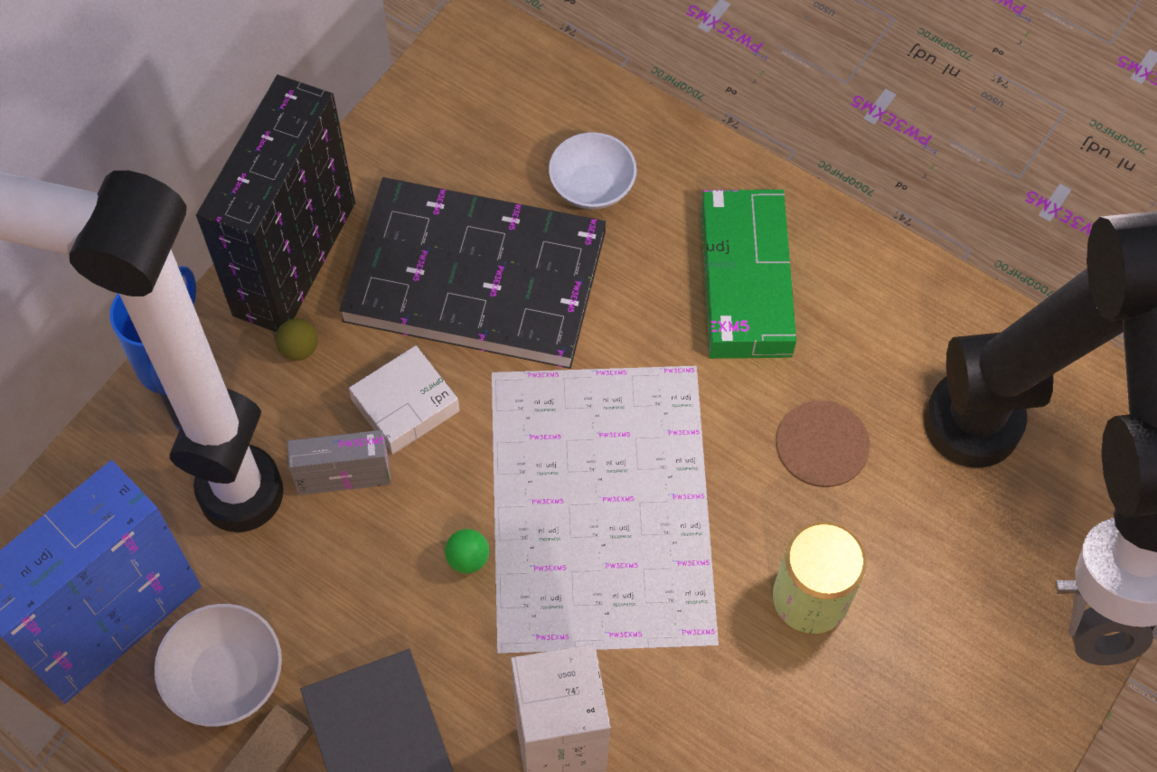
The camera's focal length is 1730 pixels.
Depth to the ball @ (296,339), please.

About 1.74 meters

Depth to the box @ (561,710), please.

About 1.39 meters

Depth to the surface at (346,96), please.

About 2.23 meters

